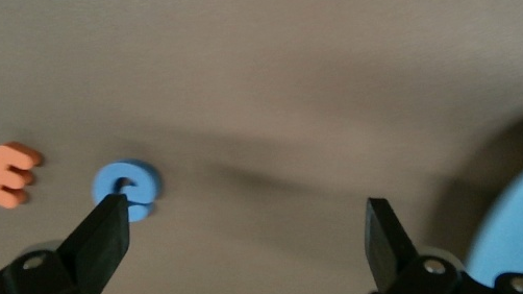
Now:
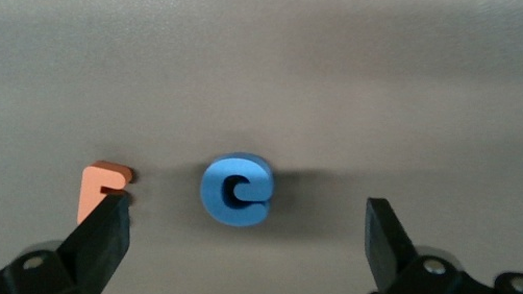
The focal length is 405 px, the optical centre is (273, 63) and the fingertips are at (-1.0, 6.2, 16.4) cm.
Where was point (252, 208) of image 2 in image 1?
[134, 208]
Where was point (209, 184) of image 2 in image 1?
[102, 180]
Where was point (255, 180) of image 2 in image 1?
[141, 186]
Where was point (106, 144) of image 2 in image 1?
[23, 127]
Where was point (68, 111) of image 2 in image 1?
out of view
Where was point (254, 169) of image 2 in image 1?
[143, 176]
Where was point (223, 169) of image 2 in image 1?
[116, 170]
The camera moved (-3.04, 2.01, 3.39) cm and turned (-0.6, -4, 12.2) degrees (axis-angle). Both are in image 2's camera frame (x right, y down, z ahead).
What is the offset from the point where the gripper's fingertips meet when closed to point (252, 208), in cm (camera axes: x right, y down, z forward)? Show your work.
Same point in image 1: (134, 208)
Lens distortion: small
With the camera's turn undone = (134, 208) rotated by (0.6, 4, -12.2) degrees = (197, 223)
Parallax in x = 197 − 252 = -55 px
Pixels from centre = 197 − 273 = -76 px
Depth = (focal length × move right − pixels from centre × move ahead) ÷ parallax = (405 × (-3.04) − (-76) × 3.39) ÷ (-55) = (-1231.2 − (-257.64)) ÷ (-55) = -973.56 ÷ (-55) = 17.7 cm
Right of the camera = (x − centre x) × depth ÷ focal length = (252 − 273) × 17.7 ÷ 405 = -0.9 cm
Down from the camera = (y − centre y) × depth ÷ focal length = (208 − 63) × 17.7 ÷ 405 = 6.3 cm
From the fingertips = (right, down, depth) − fingertips = (-0.9, 6.3, 17.7) − (-1.0, 6.2, 16.4) = (0.1, 0.1, 1.3) cm
Would closing now pinch that exact spot? maybe
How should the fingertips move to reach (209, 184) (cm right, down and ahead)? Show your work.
Same point in image 1: (102, 180)
Lens distortion: small
With the camera's turn undone = (102, 180) rotated by (0.6, 4, -12.2) degrees = (162, 202)
Parallax in x = 162 − 209 = -47 px
Pixels from centre = 162 − 273 = -111 px
Depth = (focal length × move right − pixels from centre × move ahead) ÷ parallax = (405 × (-3.04) − (-111) × 3.39) ÷ (-47) = (-1231.2 − (-376.29)) ÷ (-47) = -854.91 ÷ (-47) = 18.2 cm
Right of the camera = (x − centre x) × depth ÷ focal length = (209 − 273) × 18.2 ÷ 405 = -2.9 cm
Down from the camera = (y − centre y) × depth ÷ focal length = (184 − 63) × 18.2 ÷ 405 = 5.4 cm
From the fingertips = (right, down, depth) − fingertips = (-2.9, 5.4, 18.2) − (-1.0, 6.2, 16.4) = (-1.9, -0.8, 1.8) cm
Would closing now pinch that exact spot? no
